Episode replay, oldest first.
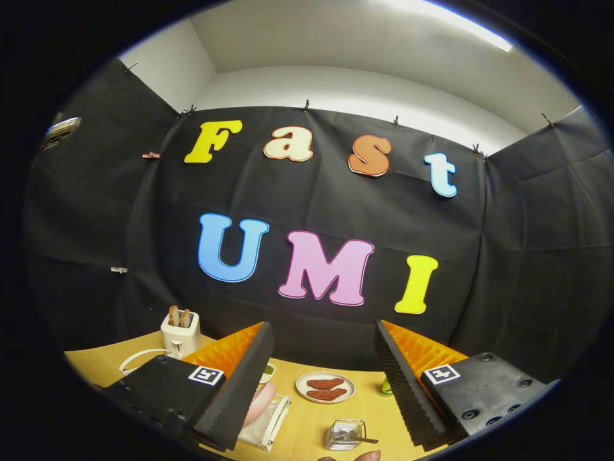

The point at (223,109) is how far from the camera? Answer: About 100.7cm
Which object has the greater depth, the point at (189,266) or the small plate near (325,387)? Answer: The point at (189,266)
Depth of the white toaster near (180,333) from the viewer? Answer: About 50.2cm
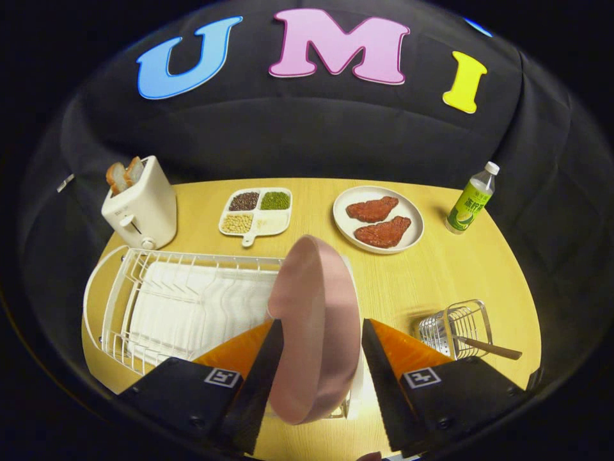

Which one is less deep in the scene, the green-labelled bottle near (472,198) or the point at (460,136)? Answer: The green-labelled bottle near (472,198)
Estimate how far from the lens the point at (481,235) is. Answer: About 40.7cm
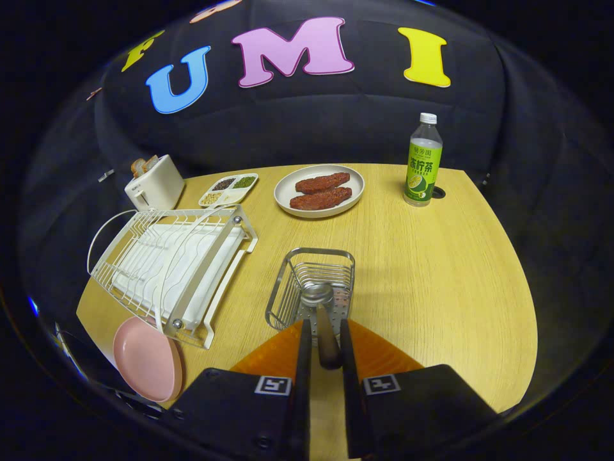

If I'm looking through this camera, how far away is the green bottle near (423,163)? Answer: About 31.2cm
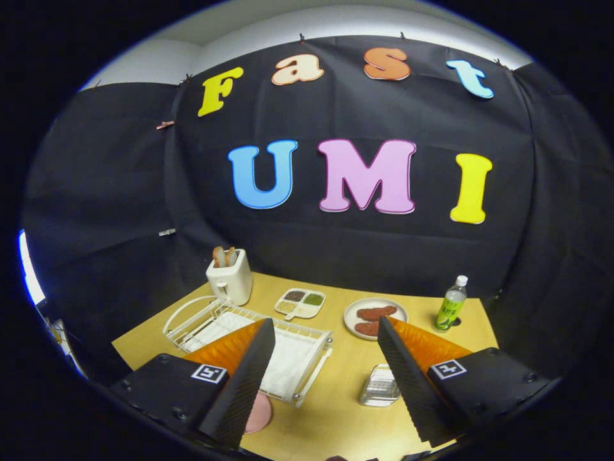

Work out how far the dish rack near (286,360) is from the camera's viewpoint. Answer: About 42.6cm
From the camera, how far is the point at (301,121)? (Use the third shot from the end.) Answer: About 49.2cm
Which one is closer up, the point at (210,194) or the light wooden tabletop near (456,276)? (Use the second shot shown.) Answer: The light wooden tabletop near (456,276)
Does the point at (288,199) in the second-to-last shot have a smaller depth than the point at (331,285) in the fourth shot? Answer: Yes
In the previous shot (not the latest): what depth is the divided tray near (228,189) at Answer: About 54.7cm
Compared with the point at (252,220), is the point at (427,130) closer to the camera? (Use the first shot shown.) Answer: No
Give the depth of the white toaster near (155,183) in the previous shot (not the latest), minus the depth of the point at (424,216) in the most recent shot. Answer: -20.2cm
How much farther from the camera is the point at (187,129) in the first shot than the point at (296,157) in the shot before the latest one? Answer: 32.2cm
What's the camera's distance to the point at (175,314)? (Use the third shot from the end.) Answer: About 28.2cm
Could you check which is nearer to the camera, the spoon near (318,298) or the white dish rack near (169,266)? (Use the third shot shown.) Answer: The spoon
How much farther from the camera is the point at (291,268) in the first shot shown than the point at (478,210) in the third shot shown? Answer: 49.0cm
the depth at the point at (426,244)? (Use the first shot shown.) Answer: About 81.9cm
